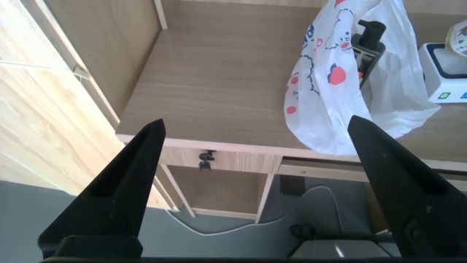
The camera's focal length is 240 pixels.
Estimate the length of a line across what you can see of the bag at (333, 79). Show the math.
True size ≈ 26.1 cm
Edges: (284, 97), (417, 50)
Apparent size = √((417 − 284)² + (97 − 50)²) = 141 px
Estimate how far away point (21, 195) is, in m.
1.151
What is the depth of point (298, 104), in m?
0.423
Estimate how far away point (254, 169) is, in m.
0.560
